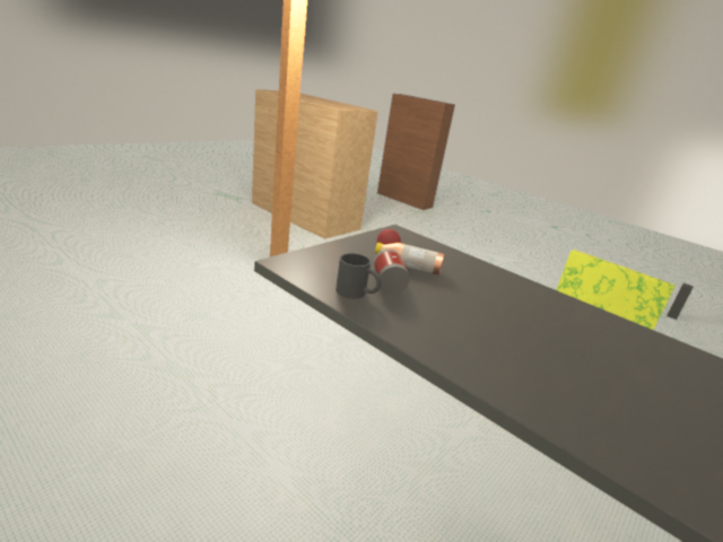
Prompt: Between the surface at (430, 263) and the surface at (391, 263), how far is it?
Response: 15.5cm

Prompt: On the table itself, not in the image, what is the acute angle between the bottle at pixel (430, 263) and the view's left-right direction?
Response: 18°

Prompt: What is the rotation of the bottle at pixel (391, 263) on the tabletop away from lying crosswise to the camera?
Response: 84°

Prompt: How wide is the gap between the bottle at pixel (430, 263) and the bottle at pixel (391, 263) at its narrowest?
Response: 1.0cm

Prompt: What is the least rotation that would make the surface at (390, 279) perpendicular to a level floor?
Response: 0°

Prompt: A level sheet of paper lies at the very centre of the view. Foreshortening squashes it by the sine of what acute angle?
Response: 25°

